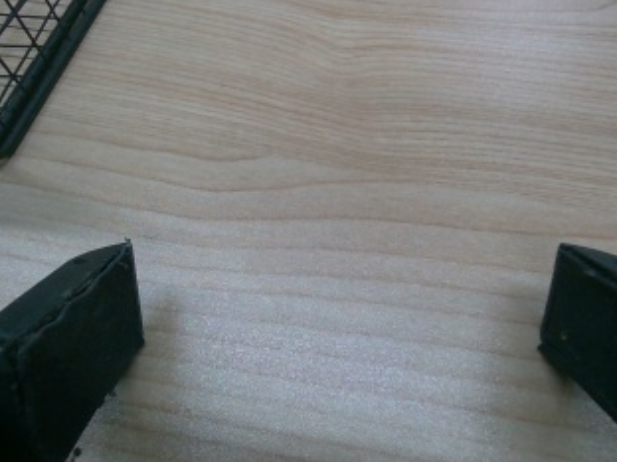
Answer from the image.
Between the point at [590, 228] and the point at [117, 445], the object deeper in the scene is the point at [590, 228].
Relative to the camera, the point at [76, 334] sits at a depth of 6 cm.
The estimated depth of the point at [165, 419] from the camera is 9 cm.
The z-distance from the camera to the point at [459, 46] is 14 cm.
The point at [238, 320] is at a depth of 10 cm.
